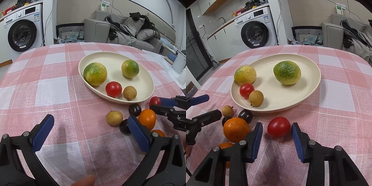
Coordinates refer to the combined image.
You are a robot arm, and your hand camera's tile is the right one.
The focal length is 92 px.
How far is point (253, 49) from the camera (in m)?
0.431
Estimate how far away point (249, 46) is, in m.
1.184
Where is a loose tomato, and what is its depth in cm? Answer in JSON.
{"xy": [278, 127], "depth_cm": 11.0}
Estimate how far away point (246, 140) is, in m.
0.082
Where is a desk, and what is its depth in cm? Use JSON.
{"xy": [346, 119], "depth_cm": 11.5}
